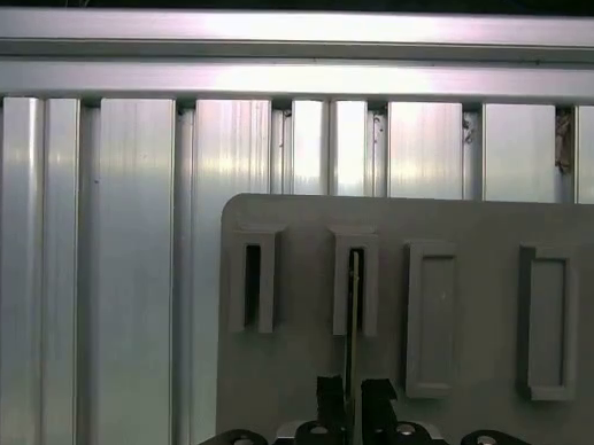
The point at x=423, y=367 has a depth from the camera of 169 mm.
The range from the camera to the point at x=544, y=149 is 184 mm.
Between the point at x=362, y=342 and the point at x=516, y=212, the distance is 80 mm.
